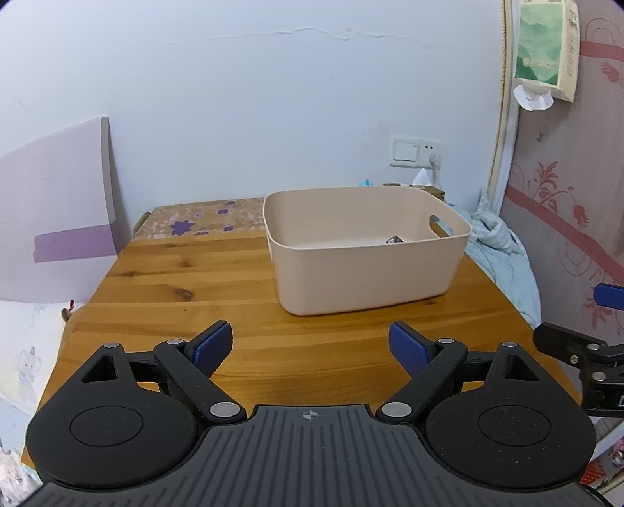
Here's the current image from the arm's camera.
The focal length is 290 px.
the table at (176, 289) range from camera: 17 inches
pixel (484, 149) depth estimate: 31 inches
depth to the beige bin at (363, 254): 13 inches
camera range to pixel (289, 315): 16 inches
